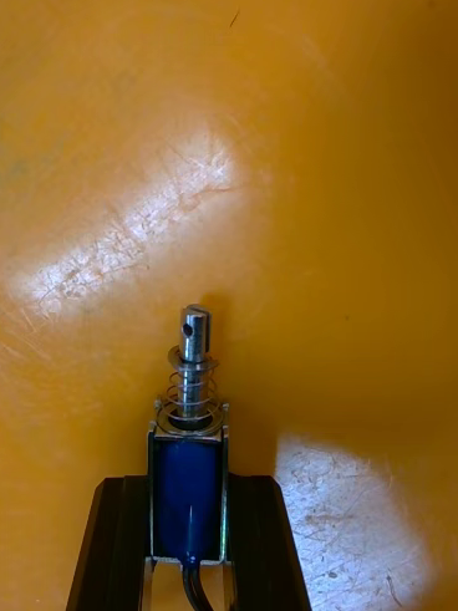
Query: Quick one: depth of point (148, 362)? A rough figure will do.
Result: Estimated at 10 cm.
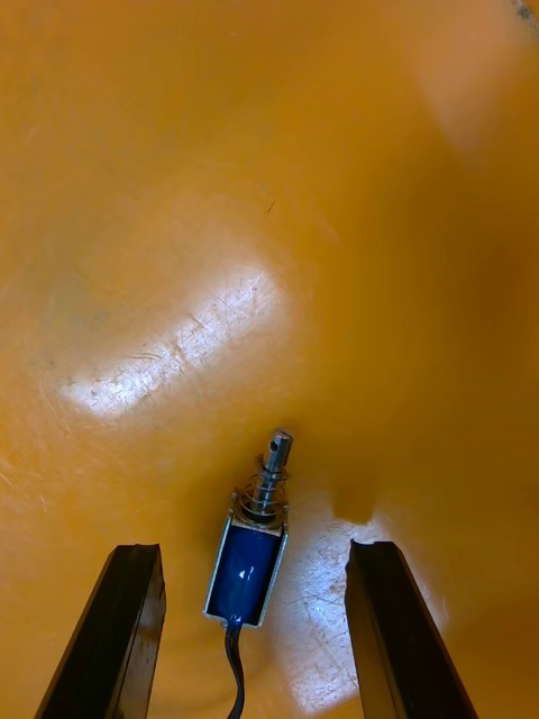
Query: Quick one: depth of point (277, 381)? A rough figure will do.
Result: Estimated at 11 cm.
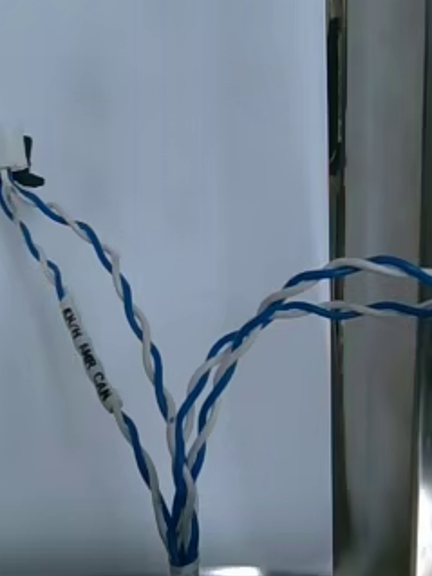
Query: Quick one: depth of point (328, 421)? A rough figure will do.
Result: Estimated at 18 cm.
